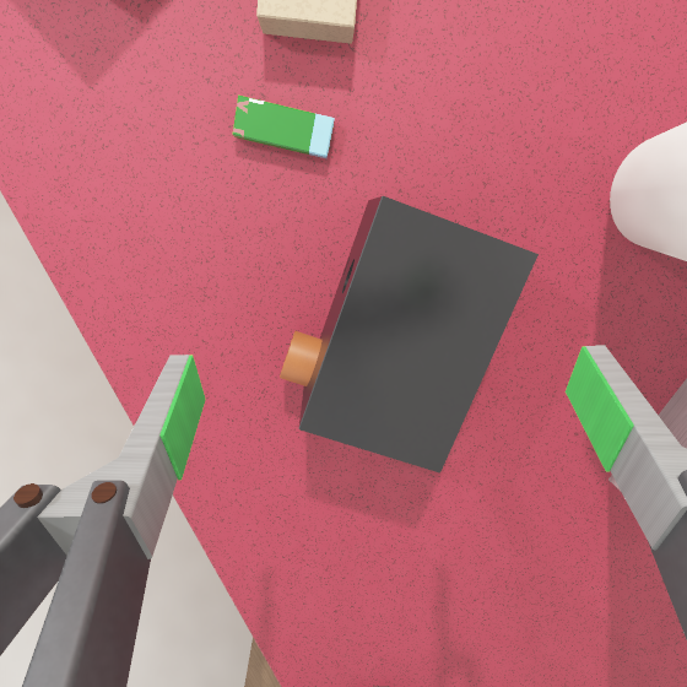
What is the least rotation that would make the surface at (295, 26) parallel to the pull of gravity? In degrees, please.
1
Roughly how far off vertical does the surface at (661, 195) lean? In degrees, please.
7
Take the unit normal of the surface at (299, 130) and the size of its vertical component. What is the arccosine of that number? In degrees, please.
0
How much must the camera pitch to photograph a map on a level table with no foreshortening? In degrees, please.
15
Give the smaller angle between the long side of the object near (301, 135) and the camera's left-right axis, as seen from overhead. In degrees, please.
12
